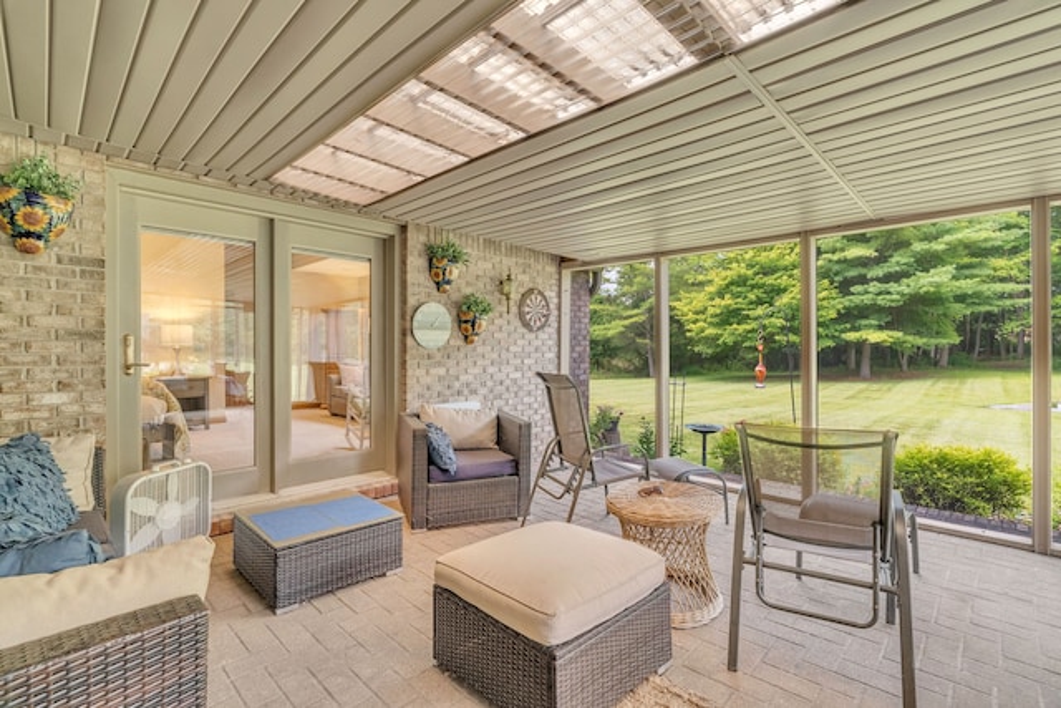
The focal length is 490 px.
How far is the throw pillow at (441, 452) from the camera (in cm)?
365.8
